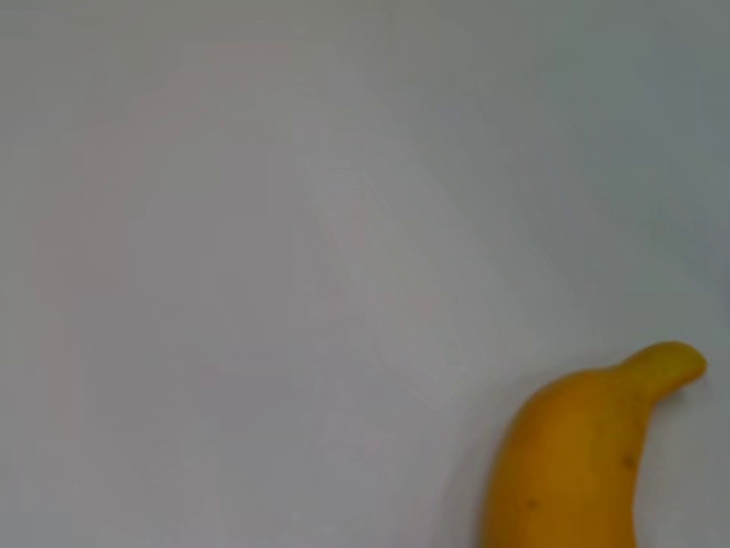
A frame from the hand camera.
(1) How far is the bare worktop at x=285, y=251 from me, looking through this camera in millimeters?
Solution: 255 mm
